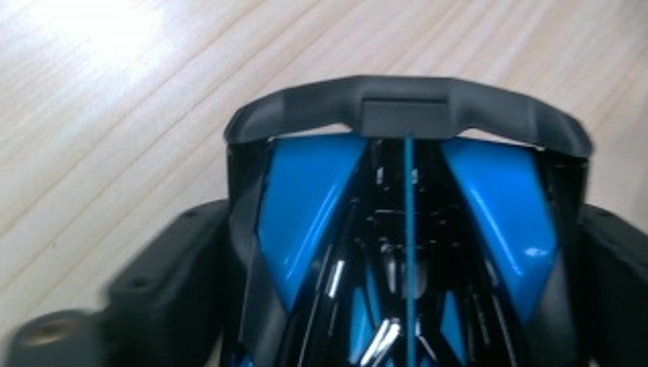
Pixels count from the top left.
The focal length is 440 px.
> Tell me the distance between the camera and the spot at pixel (200, 323).
The camera is separated from the spot at pixel (200, 323) by 74 mm.
> Check if the blue-black toy car at (406, 261) is closer to camera than the spot at pixel (15, 35).
yes
> The blue-black toy car at (406, 261) from the spot at pixel (200, 323), distance?
The 3D distance between the blue-black toy car at (406, 261) and the spot at pixel (200, 323) comes to 36 mm.
> What's the range from the camera to the spot at pixel (223, 70)?
The spot at pixel (223, 70) is at a depth of 137 mm.
> The spot at pixel (622, 290) or the spot at pixel (473, 41), which one's closer?
Weighing the spot at pixel (473, 41) against the spot at pixel (622, 290) for camera distance, the nearer is the spot at pixel (622, 290).
> Which is closest to the camera between the spot at pixel (192, 249) and the spot at pixel (15, 78)?
Of the two, the spot at pixel (192, 249) and the spot at pixel (15, 78), the one nearest the camera is the spot at pixel (192, 249).
> In the actual world, the spot at pixel (15, 35) is how far from the spot at pixel (473, 41)?
Measured in 3D, the distance from the spot at pixel (15, 35) to the spot at pixel (473, 41) is 145 mm.
